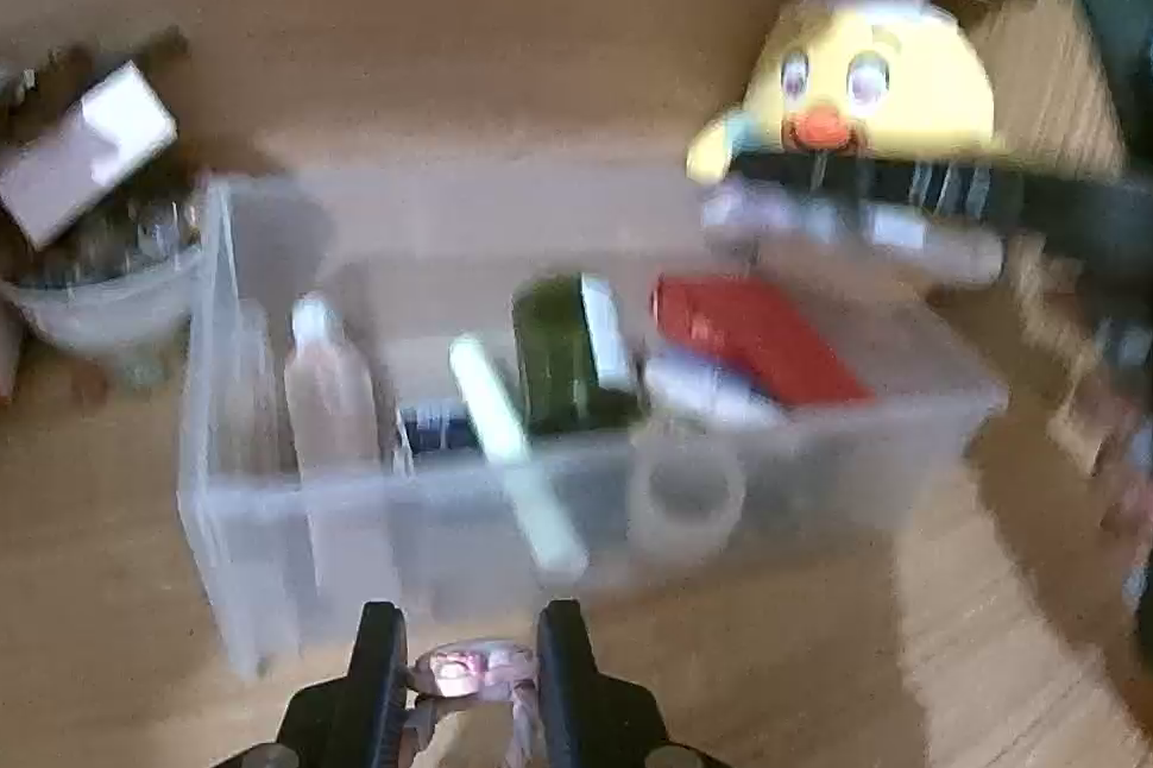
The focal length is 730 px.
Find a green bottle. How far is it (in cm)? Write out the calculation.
Position in the image: (571, 352)
Edge pixels: (517, 360), (626, 345)
Apparent size = sqrt((626 - 517)**2 + (360 - 345)**2) = 110 px
Actual size ~ 3.8 cm
Distance = focal length * actual size / apparent size = 730 * 3.8 / 110 = 25.2 cm
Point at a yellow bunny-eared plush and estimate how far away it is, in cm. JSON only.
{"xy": [888, 77], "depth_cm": 28.2}
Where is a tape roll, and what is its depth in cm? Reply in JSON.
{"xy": [690, 474], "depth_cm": 18.3}
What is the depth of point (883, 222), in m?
0.288
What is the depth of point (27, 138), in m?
0.207
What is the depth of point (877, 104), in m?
0.288
